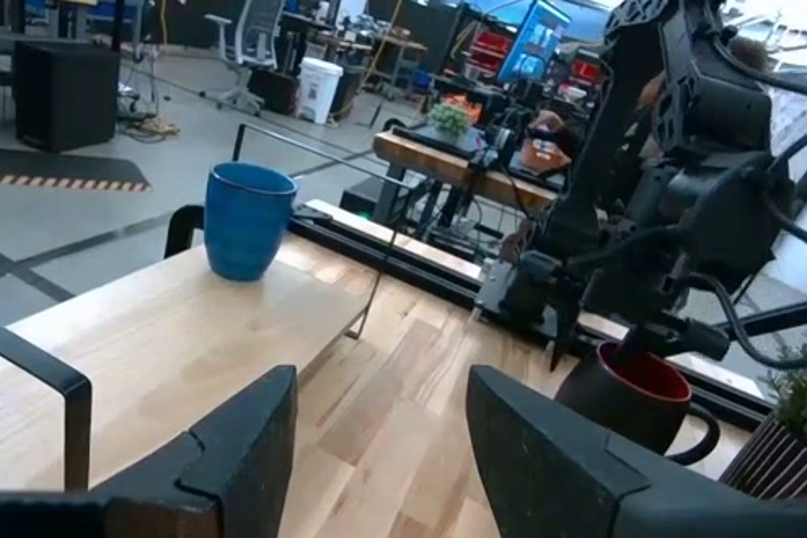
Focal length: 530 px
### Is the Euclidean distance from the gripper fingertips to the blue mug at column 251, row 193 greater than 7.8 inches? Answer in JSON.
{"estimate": true}

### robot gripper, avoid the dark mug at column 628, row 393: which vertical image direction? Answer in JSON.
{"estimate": "up"}

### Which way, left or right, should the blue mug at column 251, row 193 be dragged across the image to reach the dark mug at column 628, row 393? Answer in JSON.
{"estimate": "right"}

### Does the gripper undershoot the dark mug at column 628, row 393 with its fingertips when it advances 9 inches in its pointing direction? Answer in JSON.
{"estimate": true}

